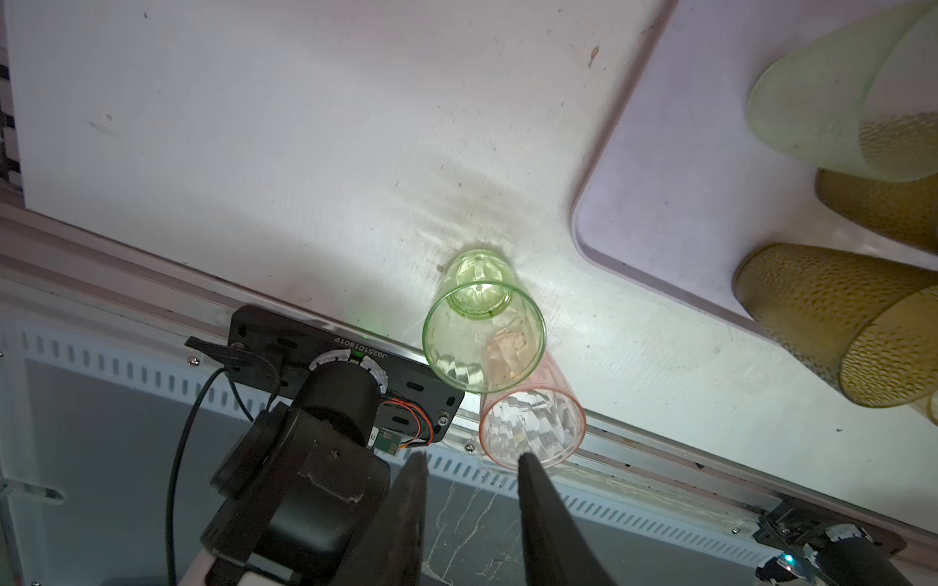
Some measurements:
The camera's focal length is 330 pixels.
Give me the range from the camera to the green faceted translucent tumbler at (474, 308).
268 mm
how far sideways is the green faceted translucent tumbler at (474, 308) from the tool tip
5 mm right
